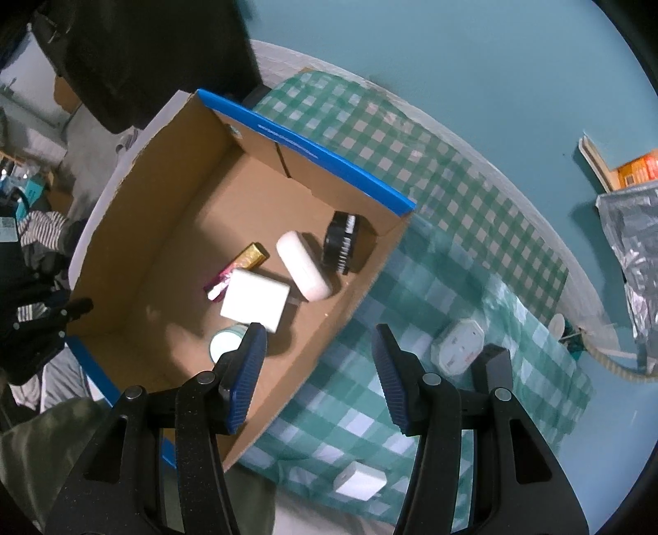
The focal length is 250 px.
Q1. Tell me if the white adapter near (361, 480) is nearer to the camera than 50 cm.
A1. yes

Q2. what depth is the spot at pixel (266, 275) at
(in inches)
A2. 10.8 in

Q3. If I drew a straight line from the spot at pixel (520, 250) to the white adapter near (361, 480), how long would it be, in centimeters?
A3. 74.4 cm

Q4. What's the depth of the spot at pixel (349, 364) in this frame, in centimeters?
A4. 26.6 cm

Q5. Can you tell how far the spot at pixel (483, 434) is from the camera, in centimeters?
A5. 5.5 cm

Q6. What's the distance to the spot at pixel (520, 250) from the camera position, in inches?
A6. 23.4 in

